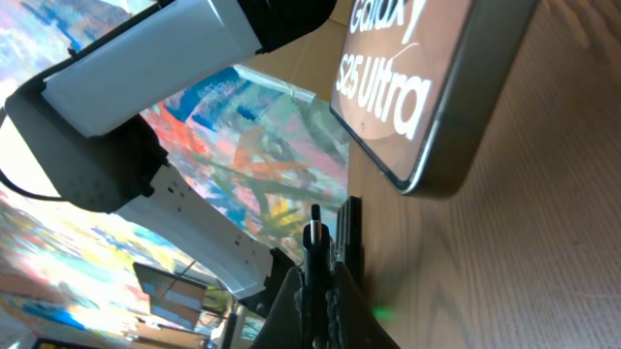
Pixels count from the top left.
The surface at x=227, y=145 appears at a camera distance of 106 cm.
The distance from the camera to the surface at x=480, y=197 is 31 cm.
Given the surface at x=506, y=100 and the surface at x=403, y=239, the farther one from the lens is the surface at x=403, y=239.
Between the surface at x=143, y=235 and the surface at x=117, y=307, the object deeper in the scene is the surface at x=117, y=307.
From the surface at x=143, y=235 to the surface at x=227, y=145 it is 95 cm.
